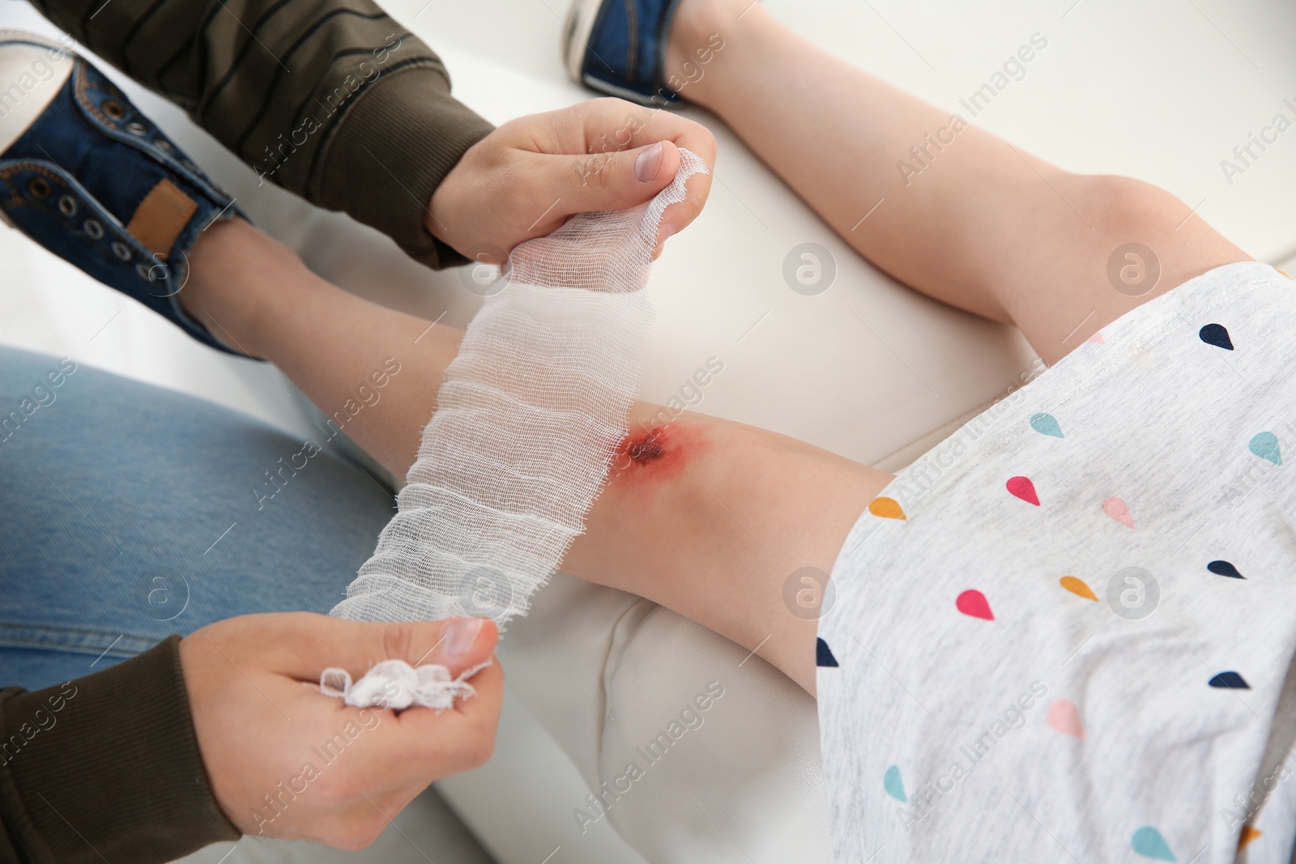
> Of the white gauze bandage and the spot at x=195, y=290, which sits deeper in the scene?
spot at x=195, y=290
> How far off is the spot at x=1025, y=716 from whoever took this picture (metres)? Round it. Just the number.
0.37
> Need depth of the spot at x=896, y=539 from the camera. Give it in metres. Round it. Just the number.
0.40
